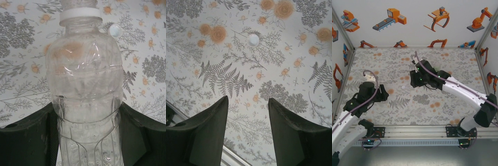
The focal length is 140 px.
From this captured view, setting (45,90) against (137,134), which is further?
(45,90)

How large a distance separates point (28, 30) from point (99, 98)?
0.784ft

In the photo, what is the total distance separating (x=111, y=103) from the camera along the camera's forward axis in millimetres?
96

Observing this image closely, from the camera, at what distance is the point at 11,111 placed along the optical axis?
0.26 m

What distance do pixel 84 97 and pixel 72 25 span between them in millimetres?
53

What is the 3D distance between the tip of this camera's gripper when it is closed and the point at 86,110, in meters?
0.06

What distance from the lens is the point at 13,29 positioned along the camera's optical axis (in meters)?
0.26

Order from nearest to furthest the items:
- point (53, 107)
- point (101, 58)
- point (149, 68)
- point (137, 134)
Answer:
point (137, 134) → point (101, 58) → point (53, 107) → point (149, 68)

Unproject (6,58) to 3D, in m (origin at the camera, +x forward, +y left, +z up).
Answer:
(0.258, 0.143, 0.046)

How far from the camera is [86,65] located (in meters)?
0.09

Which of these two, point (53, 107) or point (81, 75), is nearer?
point (81, 75)

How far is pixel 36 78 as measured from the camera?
27.1 cm

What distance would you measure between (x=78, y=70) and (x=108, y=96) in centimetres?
2.7

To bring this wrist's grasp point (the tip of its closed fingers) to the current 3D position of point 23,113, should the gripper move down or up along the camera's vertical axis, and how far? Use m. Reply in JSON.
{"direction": "down", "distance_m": 0.041}

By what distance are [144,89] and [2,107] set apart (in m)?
0.31

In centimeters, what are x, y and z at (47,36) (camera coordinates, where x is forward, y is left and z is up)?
(27.5, 7.1, 9.3)

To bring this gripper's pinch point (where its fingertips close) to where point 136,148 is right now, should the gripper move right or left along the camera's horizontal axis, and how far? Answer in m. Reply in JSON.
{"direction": "right", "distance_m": 0.022}

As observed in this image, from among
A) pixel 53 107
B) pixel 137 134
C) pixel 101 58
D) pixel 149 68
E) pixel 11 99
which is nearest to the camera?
pixel 137 134

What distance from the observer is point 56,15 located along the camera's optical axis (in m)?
0.28

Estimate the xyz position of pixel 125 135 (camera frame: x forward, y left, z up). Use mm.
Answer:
(94, -30, -37)

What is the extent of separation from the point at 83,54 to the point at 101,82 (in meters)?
0.02

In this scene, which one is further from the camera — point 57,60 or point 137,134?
point 57,60

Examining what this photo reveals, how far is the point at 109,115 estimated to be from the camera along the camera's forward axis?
9.7cm

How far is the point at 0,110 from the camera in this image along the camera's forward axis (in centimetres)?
25.6

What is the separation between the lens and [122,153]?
0.10 m

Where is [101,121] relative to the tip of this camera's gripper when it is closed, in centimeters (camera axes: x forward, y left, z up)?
(-5.5, -0.6, -0.8)
